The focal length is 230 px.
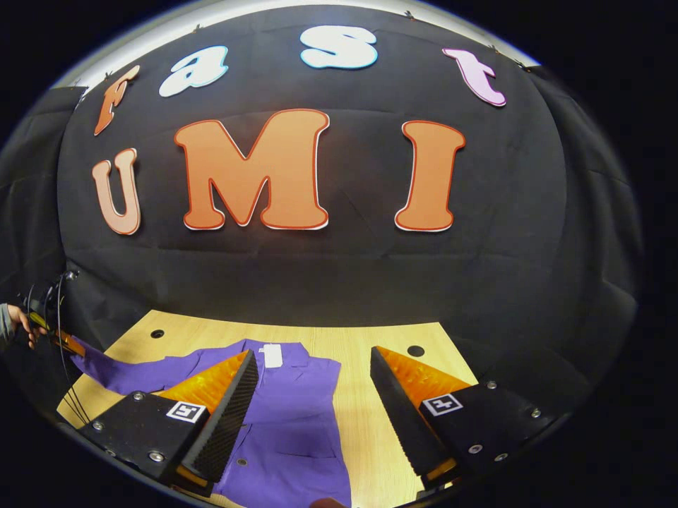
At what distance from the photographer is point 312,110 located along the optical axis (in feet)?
1.20

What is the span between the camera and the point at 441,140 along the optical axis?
406mm

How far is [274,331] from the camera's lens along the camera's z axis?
26.25 inches

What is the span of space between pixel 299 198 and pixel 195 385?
0.43m

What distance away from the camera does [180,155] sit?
38.0 cm

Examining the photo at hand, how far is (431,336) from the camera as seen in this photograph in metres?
0.65

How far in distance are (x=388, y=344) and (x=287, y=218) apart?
49.5cm

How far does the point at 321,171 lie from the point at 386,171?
0.14 m

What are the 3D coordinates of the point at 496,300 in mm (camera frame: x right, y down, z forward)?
(570, 176, 652)

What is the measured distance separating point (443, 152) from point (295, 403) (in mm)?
695

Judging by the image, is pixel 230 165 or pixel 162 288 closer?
pixel 230 165

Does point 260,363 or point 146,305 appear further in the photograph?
point 146,305

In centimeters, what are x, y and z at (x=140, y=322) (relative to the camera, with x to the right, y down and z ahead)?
(-72.8, 29.3, 56.9)

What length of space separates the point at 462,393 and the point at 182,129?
62.7cm

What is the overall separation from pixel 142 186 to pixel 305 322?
2.199 feet

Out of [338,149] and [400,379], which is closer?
[400,379]

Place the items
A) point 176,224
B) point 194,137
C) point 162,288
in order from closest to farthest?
point 194,137
point 176,224
point 162,288

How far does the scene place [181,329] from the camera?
596 mm

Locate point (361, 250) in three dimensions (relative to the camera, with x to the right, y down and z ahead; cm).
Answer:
(5.5, -1.0, 53.7)

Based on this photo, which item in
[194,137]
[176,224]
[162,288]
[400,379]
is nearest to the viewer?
[400,379]

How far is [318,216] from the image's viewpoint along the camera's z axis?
0.48 metres

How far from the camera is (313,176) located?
435 mm

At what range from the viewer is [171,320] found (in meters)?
0.63
